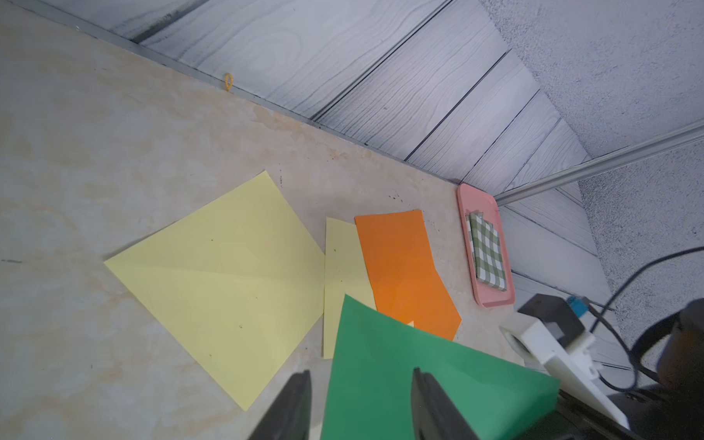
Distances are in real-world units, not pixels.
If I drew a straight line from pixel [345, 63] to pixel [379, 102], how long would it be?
About 91 millimeters.
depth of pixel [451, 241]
That's 612 millimeters.
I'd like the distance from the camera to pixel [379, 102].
About 431 millimeters.
